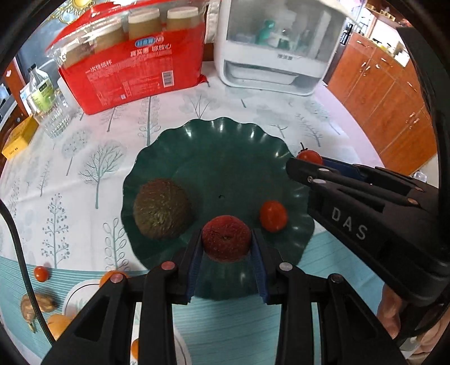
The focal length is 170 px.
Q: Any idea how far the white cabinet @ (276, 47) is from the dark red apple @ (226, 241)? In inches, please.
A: Estimated: 14.0 inches.
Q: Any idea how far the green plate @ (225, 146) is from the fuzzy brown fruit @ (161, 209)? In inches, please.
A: Estimated: 5.4 inches.
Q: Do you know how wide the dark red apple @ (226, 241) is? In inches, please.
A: Maybe 1.3 inches.
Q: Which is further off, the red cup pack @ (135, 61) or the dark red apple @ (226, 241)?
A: The red cup pack is deeper.
